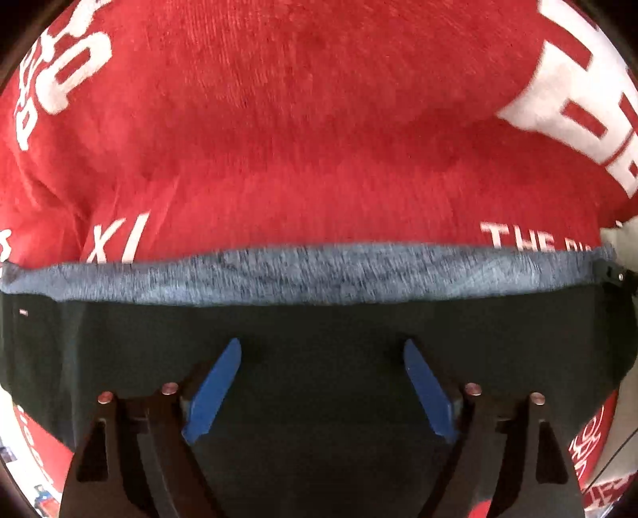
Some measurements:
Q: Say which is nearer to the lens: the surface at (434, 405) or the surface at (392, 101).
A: The surface at (434, 405).
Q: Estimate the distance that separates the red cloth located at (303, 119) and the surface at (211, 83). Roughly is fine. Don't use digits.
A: Fifty-eight millimetres.
